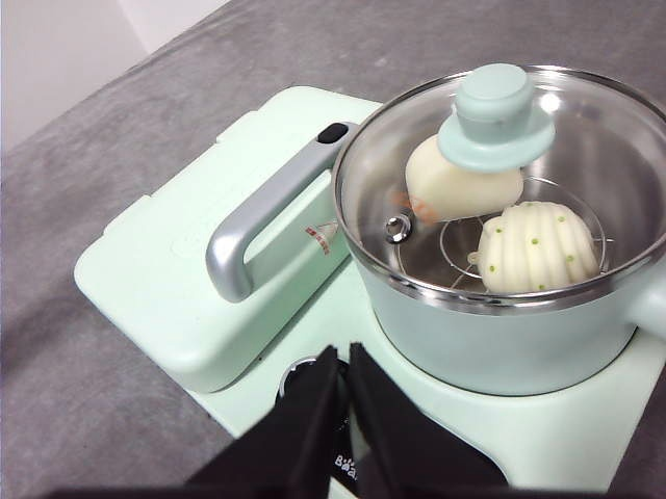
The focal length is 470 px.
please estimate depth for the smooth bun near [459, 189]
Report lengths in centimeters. About 25.8cm
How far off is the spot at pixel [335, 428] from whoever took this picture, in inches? About 4.4in
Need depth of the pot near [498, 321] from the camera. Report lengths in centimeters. About 18.5cm
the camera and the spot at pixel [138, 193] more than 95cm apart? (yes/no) No
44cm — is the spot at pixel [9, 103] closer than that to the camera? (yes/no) No
